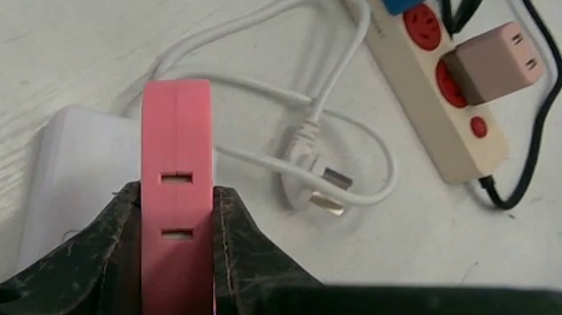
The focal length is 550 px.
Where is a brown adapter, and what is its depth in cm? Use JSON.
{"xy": [493, 62], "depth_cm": 34.1}
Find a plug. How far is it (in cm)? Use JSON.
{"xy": [179, 202], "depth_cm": 12.3}
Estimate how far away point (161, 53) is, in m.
0.297
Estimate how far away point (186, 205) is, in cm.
12.3
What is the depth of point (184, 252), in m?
0.121
